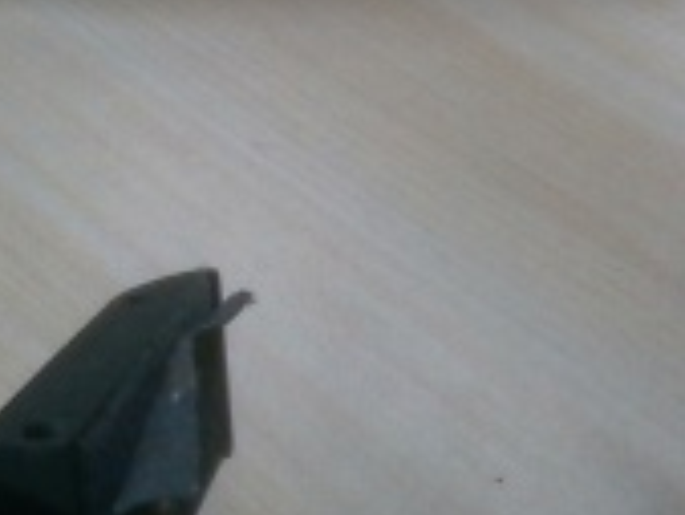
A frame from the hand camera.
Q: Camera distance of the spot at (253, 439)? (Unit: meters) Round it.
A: 0.14 m.
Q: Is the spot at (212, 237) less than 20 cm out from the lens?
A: Yes.
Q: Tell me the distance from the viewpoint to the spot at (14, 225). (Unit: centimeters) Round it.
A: 16 cm.
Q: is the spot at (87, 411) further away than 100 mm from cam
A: No.
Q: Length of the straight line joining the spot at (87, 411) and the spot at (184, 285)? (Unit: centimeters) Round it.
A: 3 cm.
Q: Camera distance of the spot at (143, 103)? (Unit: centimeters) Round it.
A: 17 cm.
